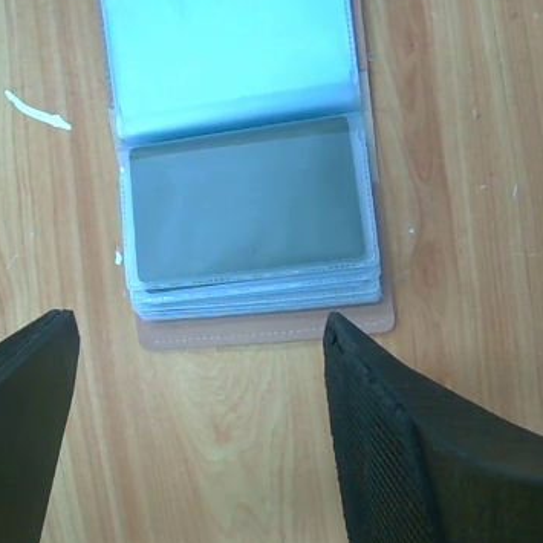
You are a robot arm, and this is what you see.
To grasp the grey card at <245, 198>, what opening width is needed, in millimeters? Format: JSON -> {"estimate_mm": 55}
